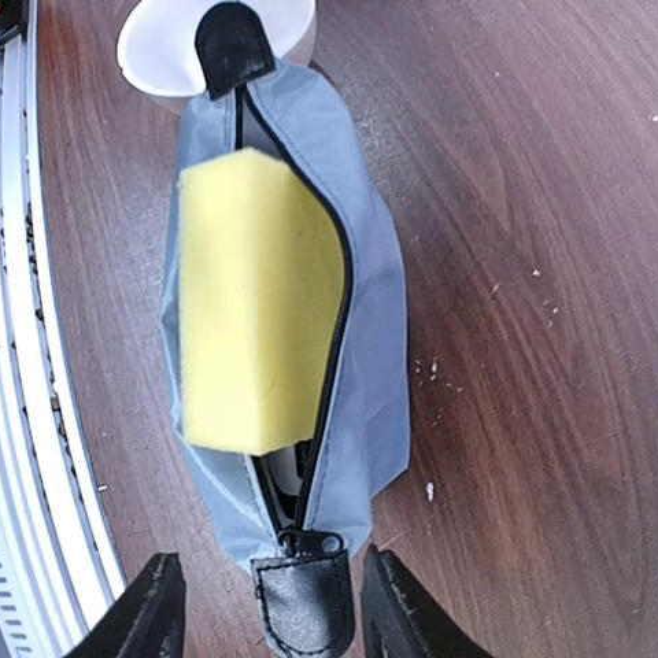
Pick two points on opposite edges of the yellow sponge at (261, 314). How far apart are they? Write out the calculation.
Actual span ≈ 8.5 cm
Opposite edges: (261, 152), (261, 454)
Span in the image = 454 − 152 = 302 px
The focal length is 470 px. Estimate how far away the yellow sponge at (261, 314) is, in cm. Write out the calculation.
Distance = focal length × actual span ÷ span in the image = 470 × 8.5 ÷ 302 = 13.2 cm
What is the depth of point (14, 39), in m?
0.364
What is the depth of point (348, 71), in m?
0.261
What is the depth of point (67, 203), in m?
0.298
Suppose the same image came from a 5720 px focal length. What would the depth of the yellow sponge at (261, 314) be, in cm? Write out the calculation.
Distance = focal length × actual span ÷ span in the image = 5720 × 8.5 ÷ 302 = 161.0 cm
